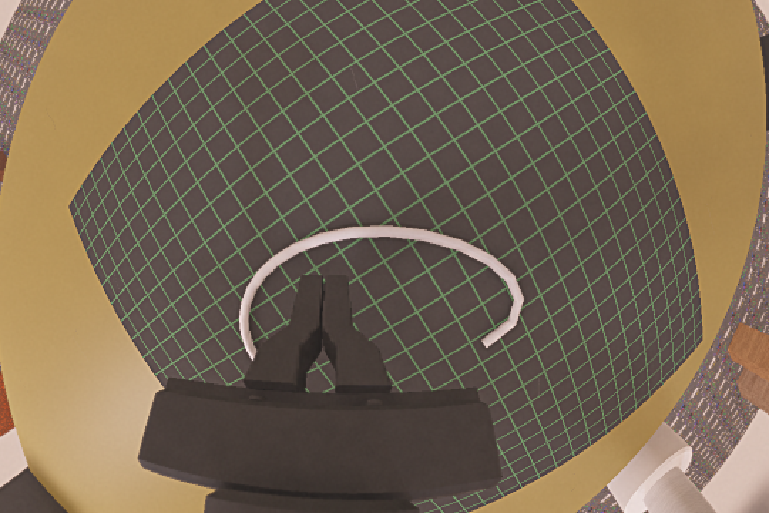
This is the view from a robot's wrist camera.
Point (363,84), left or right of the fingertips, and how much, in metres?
right: 0.016 metres

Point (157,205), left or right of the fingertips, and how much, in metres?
left: 0.101 metres

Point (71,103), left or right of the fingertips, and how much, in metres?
left: 0.211 metres

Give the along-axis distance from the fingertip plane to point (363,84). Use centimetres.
6.8 centimetres

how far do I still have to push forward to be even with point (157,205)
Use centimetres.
4.9 centimetres

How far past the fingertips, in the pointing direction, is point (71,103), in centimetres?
11.2 centimetres

